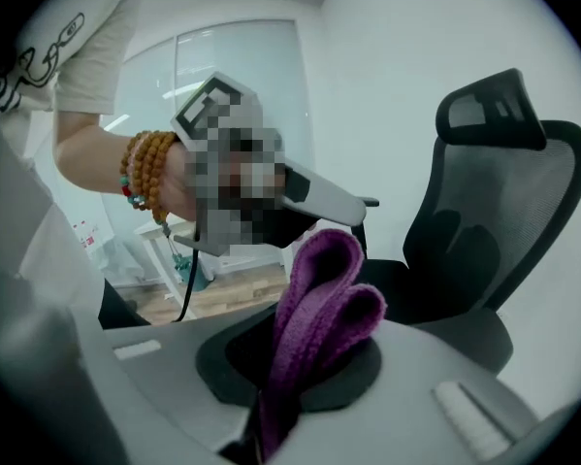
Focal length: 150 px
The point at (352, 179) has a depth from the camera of 124.9 centimeters.
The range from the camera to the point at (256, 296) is 119.9 centimeters.
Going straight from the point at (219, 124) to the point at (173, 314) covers 175.8 centimeters.
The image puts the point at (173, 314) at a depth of 113.0 centimeters.
